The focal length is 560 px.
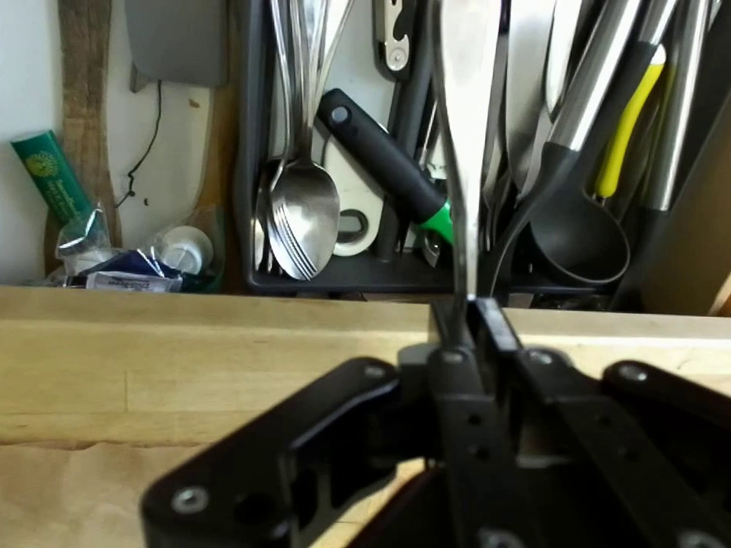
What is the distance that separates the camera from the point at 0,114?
33.8cm

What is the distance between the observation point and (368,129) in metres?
0.362

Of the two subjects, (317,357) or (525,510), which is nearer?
(525,510)

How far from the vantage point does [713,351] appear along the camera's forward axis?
0.289 meters

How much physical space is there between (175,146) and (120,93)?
45 millimetres

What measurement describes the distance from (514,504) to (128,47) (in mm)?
345

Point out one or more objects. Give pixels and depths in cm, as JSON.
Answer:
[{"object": "black ladle", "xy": [577, 248], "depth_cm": 42.5}, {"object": "silver spoon", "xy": [465, 92], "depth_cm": 13.7}, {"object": "grey cutlery tray", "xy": [355, 276], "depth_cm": 40.9}]

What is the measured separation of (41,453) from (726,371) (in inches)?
13.14

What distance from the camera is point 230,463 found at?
92mm

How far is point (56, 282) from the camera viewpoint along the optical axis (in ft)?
1.222

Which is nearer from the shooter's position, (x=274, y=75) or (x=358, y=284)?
(x=274, y=75)

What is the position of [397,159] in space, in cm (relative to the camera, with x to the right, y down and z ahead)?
(2.1, -7.6, 37.2)

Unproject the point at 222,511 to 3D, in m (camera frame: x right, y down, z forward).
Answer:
(-0.021, 0.035, 0.083)

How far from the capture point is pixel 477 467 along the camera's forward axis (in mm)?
85

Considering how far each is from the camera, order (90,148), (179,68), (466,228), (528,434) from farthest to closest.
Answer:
(90,148)
(179,68)
(466,228)
(528,434)

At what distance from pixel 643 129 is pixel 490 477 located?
411mm

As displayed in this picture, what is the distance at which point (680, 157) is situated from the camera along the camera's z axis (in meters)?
0.417

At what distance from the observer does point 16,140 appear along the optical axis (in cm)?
33.6
